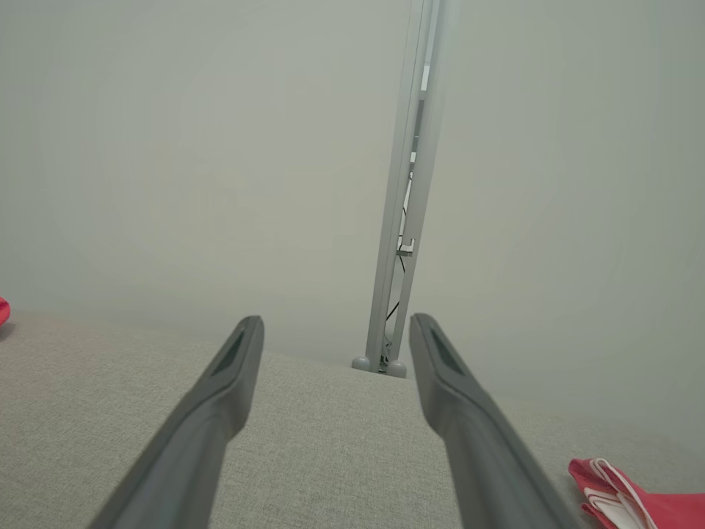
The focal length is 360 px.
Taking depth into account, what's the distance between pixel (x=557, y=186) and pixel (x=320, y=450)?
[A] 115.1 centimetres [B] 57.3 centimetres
B
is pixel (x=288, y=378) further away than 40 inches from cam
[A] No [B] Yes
A
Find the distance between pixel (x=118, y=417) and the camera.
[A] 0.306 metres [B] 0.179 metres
A
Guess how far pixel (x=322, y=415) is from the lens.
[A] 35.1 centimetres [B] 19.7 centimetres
A
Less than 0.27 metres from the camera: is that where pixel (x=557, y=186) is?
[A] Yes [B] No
B
